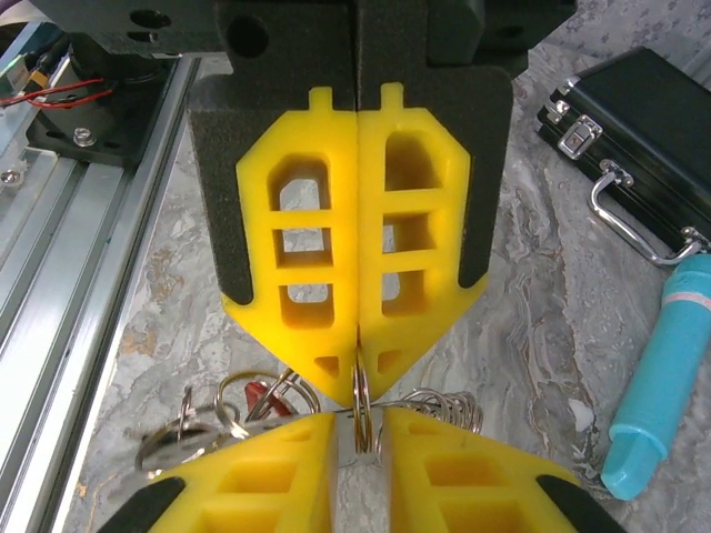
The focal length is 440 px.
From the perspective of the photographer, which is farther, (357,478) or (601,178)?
(601,178)

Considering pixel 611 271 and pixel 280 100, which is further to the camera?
pixel 611 271

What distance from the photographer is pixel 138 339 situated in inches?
9.44

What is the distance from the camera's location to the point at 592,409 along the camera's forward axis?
294 millimetres

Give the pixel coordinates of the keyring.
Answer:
(359,402)

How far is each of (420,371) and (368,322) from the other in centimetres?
20.2

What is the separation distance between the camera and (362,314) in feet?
0.27

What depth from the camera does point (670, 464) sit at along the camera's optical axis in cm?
28.6

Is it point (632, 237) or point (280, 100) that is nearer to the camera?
point (280, 100)

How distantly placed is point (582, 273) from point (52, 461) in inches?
15.01

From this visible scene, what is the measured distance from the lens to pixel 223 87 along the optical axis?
2.56 inches

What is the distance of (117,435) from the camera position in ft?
0.69

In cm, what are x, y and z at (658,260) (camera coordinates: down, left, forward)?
(-0.6, -27.5, 39.3)

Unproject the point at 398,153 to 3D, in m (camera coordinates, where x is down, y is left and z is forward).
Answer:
(-0.020, -0.007, 0.078)

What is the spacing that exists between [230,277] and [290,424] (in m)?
0.03

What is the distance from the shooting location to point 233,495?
0.198ft

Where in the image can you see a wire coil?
(446, 406)

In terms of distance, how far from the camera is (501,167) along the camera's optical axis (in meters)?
0.07

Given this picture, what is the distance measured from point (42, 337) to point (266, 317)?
0.697 feet
